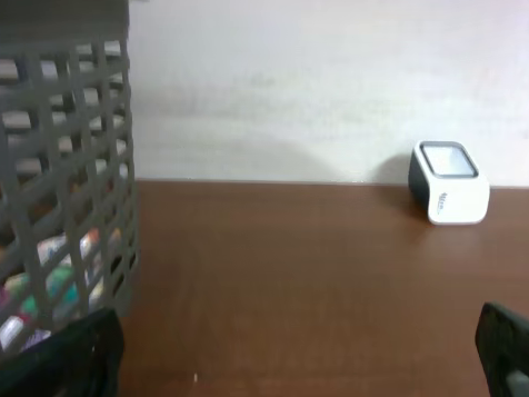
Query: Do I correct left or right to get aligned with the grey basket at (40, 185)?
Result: left
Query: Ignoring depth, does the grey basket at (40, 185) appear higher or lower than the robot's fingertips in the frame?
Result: higher
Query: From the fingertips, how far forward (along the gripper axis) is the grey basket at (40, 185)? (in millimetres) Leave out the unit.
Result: 94
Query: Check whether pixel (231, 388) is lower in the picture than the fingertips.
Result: yes
